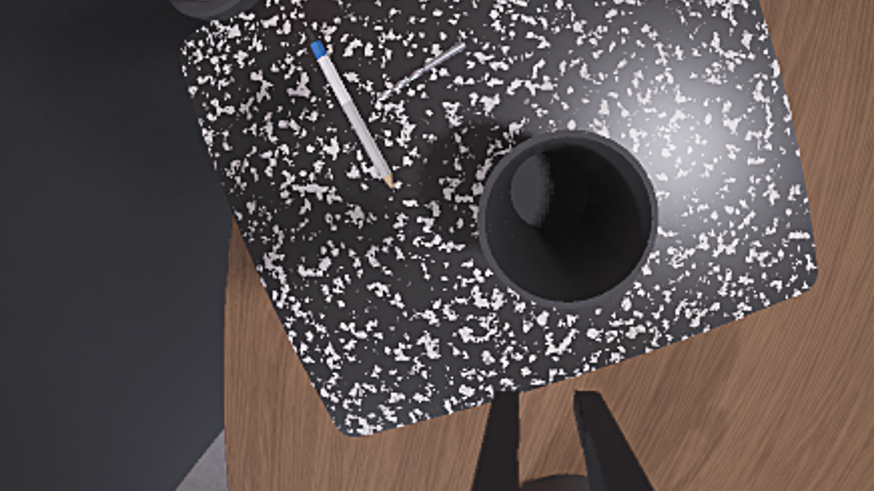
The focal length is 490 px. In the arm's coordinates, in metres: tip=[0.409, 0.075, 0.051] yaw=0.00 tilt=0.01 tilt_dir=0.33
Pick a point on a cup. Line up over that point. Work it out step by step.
Cup: at (568, 219)
Going straight down, the gripper lands at: (524, 247)
Gap right in the image ≈ 0.028 m
Gap up in the image ≈ 0.007 m
Image right, in the arm's axes = (cos(yaw), sin(yaw)) = (cos(0.00), sin(0.00)) = (1.000, 0.000)
Image up, in the arm's axes = (-sin(yaw), cos(yaw)) = (0.000, 1.000)
Move = gap right * image right + gap up * image up = 0.028 * (1.000, 0.000) + 0.007 * (0.000, 1.000) = (0.028, 0.007) m
Goal = tip + move = (0.409, 0.075) + (0.028, 0.007) = (0.437, 0.082) m
Length of the move = sqrt(0.028^2 + 0.007^2) = 0.029 m
Already lined up (within 0.02 m)? 0.029 >= 0.02, so no
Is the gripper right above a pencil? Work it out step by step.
Pencil: at (347, 105)
Going straight down, the gripper lands at: (524, 247)
Gap right in the image ≈ -0.105 m
Gap up in the image ≈ 0.077 m
Image right, in the arm's axes = (cos(yaw), sin(yaw)) = (cos(0.00), sin(0.00)) = (1.000, 0.000)
Image up, in the arm's axes = (-sin(yaw), cos(yaw)) = (0.000, 1.000)
Move = gap right * image right + gap up * image up = -0.105 * (1.000, 0.000) + 0.077 * (0.000, 1.000) = (-0.105, 0.077) m
Goal = tip + move = (0.409, 0.075) + (-0.105, 0.077) = (0.304, 0.152) m
Length of the move = sqrt((-0.105)^2 + 0.077^2) = 0.130 m
Lined up (within 0.02 m)? 0.130 >= 0.02, so no
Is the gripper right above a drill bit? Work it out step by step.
Drill bit: at (427, 67)
Going straight down, the gripper lands at: (524, 247)
Gap right in the image ≈ -0.056 m
Gap up in the image ≈ 0.098 m
Image right, in the arm's axes = (cos(yaw), sin(yaw)) = (cos(0.00), sin(0.00)) = (1.000, 0.000)
Image up, in the arm's axes = (-sin(yaw), cos(yaw)) = (0.000, 1.000)
Move = gap right * image right + gap up * image up = -0.056 * (1.000, 0.000) + 0.098 * (0.000, 1.000) = (-0.056, 0.098) m
Goal = tip + move = (0.409, 0.075) + (-0.056, 0.098) = (0.353, 0.173) m
Length of the move = sqrt((-0.056)^2 + 0.098^2) = 0.113 m
Lined up (within 0.02 m)? 0.113 >= 0.02, so no
